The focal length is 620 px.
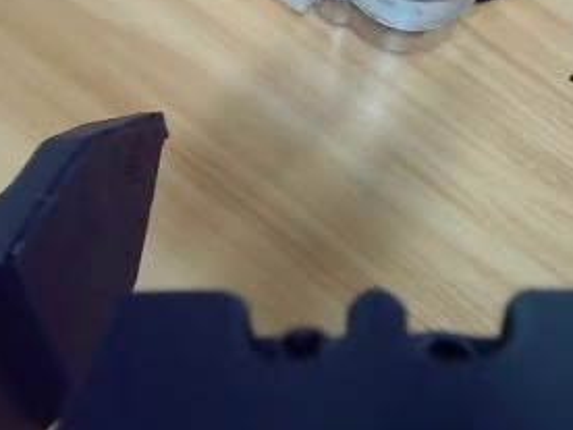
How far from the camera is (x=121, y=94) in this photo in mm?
304

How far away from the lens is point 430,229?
29.4 centimetres

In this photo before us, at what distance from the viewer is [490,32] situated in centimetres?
31.2

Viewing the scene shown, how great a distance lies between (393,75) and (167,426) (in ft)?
0.907

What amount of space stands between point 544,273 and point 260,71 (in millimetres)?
172

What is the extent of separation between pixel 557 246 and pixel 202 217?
17.2cm

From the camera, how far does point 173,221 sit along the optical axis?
0.965 feet

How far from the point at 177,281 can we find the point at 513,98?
0.189 metres

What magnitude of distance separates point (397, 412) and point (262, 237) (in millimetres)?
243

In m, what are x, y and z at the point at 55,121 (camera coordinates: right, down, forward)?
(-0.107, -0.044, 0.302)

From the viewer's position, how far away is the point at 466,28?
312mm

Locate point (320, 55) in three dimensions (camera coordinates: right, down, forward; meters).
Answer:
(0.017, -0.081, 0.309)

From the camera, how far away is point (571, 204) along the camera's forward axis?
0.295m

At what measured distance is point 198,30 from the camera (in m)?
0.311

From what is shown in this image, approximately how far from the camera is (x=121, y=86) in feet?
1.000

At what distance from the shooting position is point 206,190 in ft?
0.973

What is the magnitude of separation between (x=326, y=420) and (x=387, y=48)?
0.917 feet

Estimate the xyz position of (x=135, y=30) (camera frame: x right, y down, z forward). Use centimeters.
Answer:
(-7.4, -9.2, 31.1)
